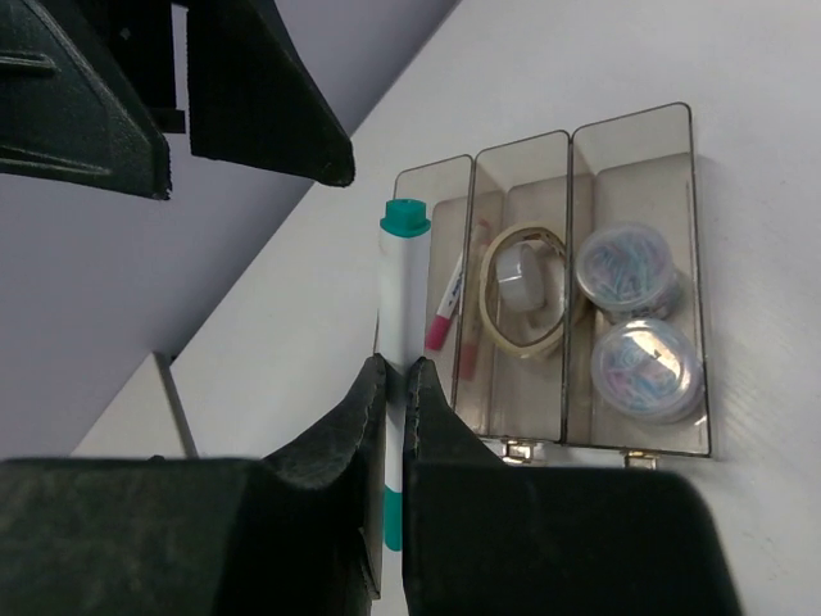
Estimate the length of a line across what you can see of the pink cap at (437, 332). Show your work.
Real size: about 2.9 cm
Opposite edges: (432, 349), (442, 318)
Size in the image = sqrt((442 - 432)^2 + (349 - 318)^2) = 33 px
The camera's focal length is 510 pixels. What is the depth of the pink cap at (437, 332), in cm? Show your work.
Depth = focal length * real size / size in the image = 510 * 2.9 / 33 = 44.8 cm
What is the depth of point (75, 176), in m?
0.107
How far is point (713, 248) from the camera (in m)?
0.344
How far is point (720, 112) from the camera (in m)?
0.368
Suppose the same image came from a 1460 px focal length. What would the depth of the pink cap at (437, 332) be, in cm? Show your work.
Depth = focal length * real size / size in the image = 1460 * 2.9 / 33 = 128.3 cm
